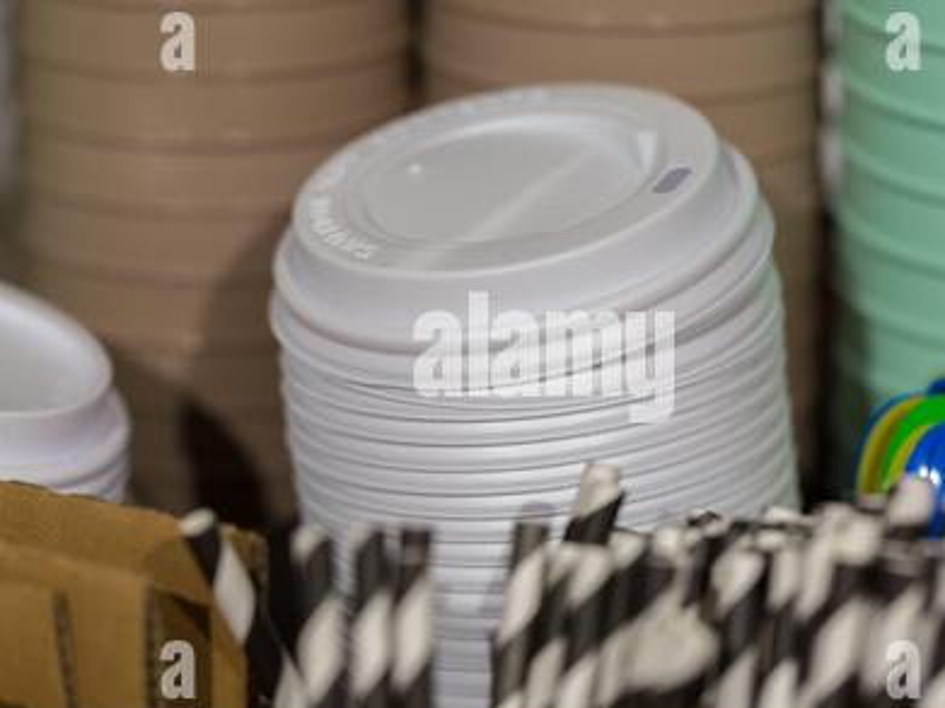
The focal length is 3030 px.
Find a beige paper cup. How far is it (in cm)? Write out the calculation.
Pixel: (627, 54)
Edges: (424, 49), (815, 64)
Size in the image = √((815 − 424)² + (64 − 49)²) = 391 px
Physical size ≈ 8.5 cm
Depth = focal length × physical size / size in the image = 3030 × 8.5 / 391 = 65.9 cm
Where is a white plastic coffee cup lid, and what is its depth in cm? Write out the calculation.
Pixel: (508, 206)
Edges: (276, 264), (740, 163)
Size in the image = √((740 − 276)² + (264 − 163)²) = 475 px
Physical size ≈ 9.4 cm
Depth = focal length × physical size / size in the image = 3030 × 9.4 / 475 = 60.0 cm
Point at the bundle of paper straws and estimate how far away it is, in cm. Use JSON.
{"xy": [757, 617], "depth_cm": 49.5}
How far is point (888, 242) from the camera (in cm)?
64.8
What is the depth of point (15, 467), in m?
0.583
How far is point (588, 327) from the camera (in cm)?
56.6
